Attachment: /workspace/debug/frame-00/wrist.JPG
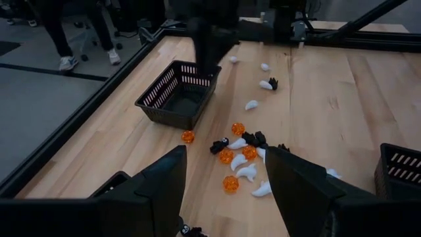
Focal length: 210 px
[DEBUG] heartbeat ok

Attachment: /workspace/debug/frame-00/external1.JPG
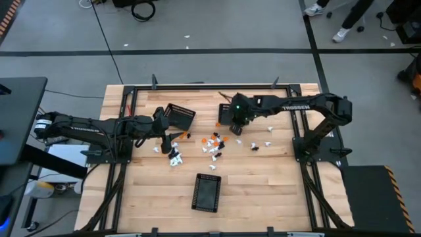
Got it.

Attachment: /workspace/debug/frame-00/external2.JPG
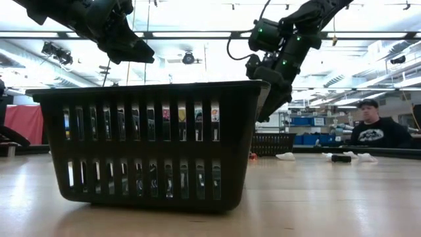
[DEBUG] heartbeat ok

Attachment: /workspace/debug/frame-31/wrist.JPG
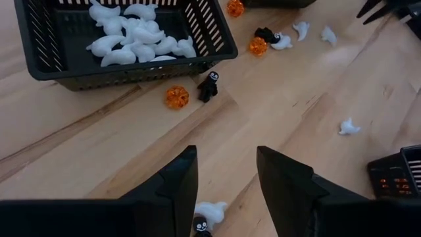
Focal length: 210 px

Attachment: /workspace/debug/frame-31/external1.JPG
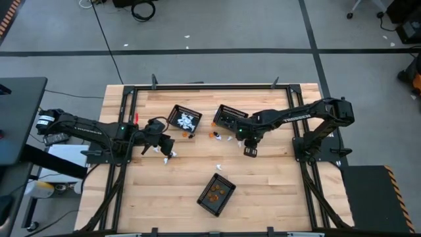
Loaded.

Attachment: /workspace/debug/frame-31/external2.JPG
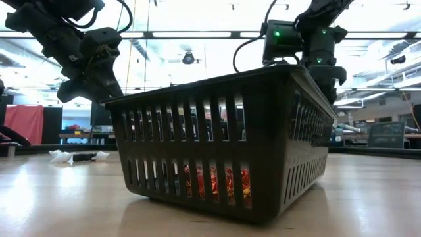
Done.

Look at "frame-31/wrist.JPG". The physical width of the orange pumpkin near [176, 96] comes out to 2.3 cm.
